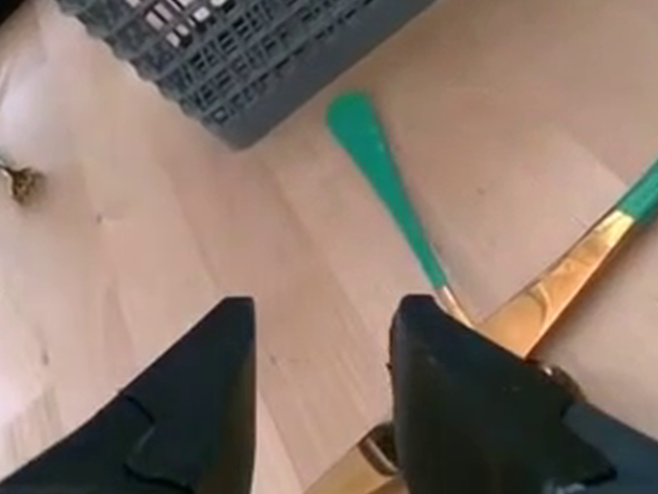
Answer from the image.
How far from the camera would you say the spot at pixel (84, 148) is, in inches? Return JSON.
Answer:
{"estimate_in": 17.1}
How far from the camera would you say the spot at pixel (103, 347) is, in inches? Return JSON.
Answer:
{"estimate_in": 13.6}
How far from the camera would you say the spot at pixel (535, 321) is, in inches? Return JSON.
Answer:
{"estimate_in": 9.4}
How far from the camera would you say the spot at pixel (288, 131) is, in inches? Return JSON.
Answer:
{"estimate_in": 13.6}
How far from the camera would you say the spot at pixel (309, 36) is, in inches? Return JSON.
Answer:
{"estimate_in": 12.8}
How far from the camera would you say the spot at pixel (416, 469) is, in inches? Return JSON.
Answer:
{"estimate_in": 3.8}
